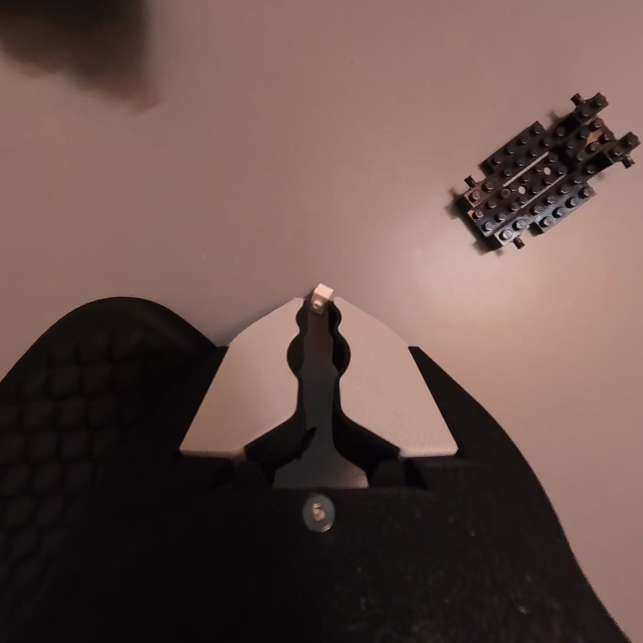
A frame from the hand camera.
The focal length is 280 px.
How far does the camera sit from the tabletop near column 310, row 150 (meters)? Use a full sentence.
Answer: The distance between the lens and the tabletop near column 310, row 150 is 0.151 m.
What distance is the spot at pixel column 214, row 316 from the camera at (meters)? Use a full sentence.
Answer: The distance between the lens and the spot at pixel column 214, row 316 is 0.155 m.
Of the two, the spot at pixel column 507, row 0 and the spot at pixel column 256, row 441, which is closest to the camera? Use a full sentence.
Answer: In the depth comparison of the spot at pixel column 507, row 0 and the spot at pixel column 256, row 441, the closer one is the spot at pixel column 256, row 441.
0.1 m: is the spot at pixel column 190, row 210 farther than that from the camera?
Answer: Yes.
